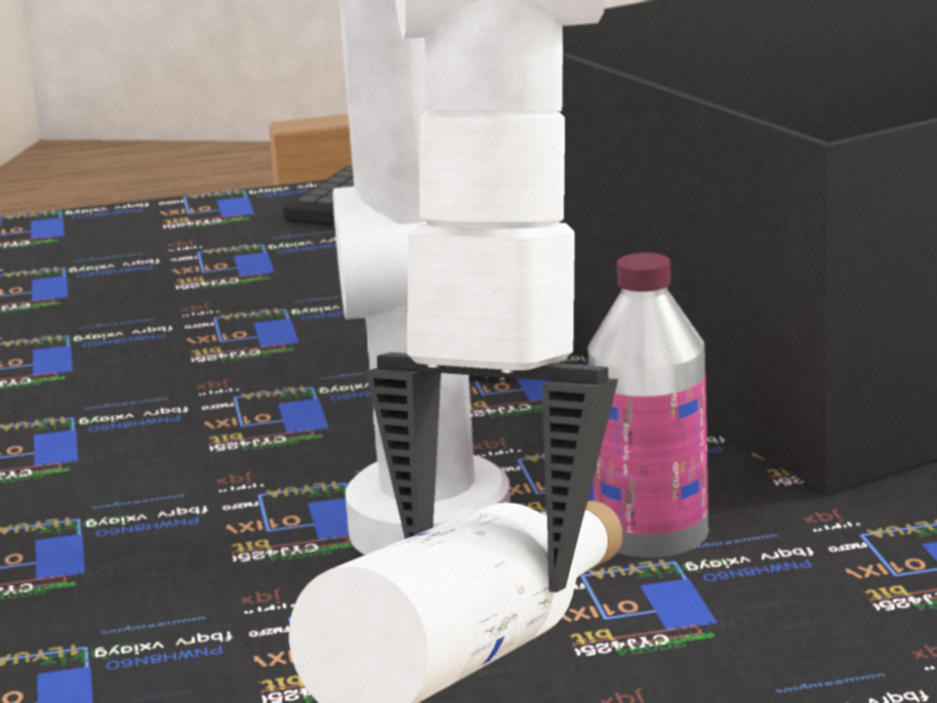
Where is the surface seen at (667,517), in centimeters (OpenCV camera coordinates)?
(11.5, 9.6, 122.7)

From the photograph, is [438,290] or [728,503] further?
[728,503]

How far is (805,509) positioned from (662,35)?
0.476 meters

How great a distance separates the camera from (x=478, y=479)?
1.267 meters

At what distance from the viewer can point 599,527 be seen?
38.62 inches

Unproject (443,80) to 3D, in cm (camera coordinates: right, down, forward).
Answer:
(-1.0, -11.0, 85.8)

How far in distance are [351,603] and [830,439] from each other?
1.815ft

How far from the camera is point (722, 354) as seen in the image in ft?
4.474

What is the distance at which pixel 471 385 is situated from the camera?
59.02 inches

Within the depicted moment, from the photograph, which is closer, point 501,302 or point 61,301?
point 501,302

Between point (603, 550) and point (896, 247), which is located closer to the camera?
point (603, 550)

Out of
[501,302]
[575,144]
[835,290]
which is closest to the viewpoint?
[501,302]

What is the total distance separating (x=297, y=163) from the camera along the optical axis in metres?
3.990

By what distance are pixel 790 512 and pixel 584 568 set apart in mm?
347

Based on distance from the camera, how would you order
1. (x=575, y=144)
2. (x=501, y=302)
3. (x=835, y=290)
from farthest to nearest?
(x=575, y=144) > (x=835, y=290) > (x=501, y=302)

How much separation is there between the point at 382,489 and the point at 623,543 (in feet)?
0.480

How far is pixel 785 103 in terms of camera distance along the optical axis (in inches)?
66.62

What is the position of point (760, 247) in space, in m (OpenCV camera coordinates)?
(0.179, -0.064, 1.298)

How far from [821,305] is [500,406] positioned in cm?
28.4

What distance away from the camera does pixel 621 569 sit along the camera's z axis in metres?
1.224

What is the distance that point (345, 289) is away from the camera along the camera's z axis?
1.182 metres

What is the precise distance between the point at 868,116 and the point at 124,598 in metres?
0.806

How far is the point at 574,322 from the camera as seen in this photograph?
1529 millimetres
